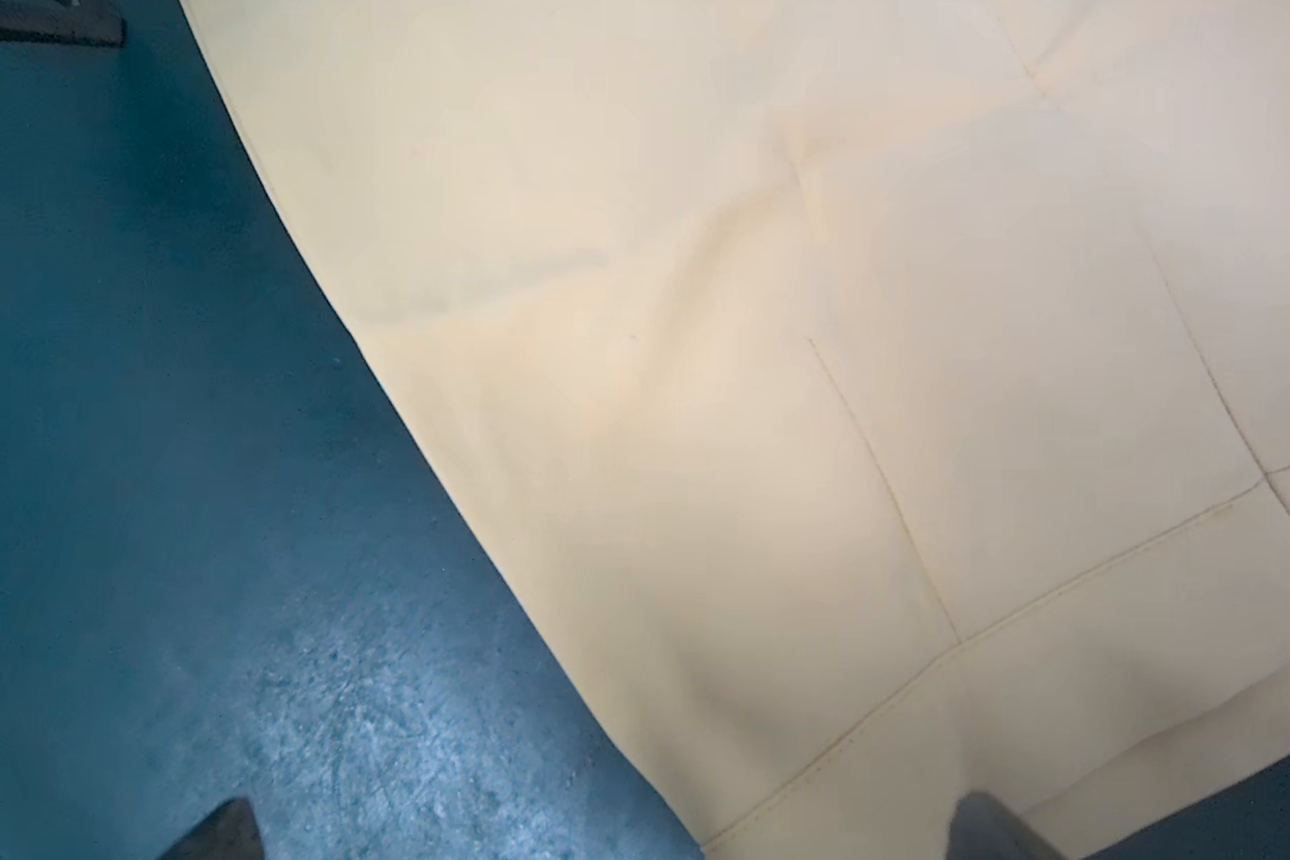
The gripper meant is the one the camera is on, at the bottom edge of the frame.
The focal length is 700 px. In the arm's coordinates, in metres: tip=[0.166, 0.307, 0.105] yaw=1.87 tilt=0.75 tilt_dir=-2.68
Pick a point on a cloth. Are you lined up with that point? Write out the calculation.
Cloth: at (928, 234)
Where the gripper would land if lowered vertically: (645, 743)
Error right in the picture ≈ 0.083 m
Error up in the picture ≈ 0.128 m
Picture right, in the arm's axes = (cos(yaw), sin(yaw)) = (cos(1.87), sin(1.87)) = (-0.295, 0.956)
Picture up, in the arm's axes = (-sin(yaw), cos(yaw)) = (-0.956, -0.295)
Move = error right × picture right + error up × picture up = 0.083 × (-0.295, 0.956) + 0.128 × (-0.956, -0.295) = (-0.147, 0.042) m
Target = tip + move = (0.166, 0.307) + (-0.147, 0.042) = (0.019, 0.349) m
Length of the move = √((-0.147)² + 0.042²) = 0.153 m
Lined up (within 0.02 m)? 0.153 ≥ 0.02, so no
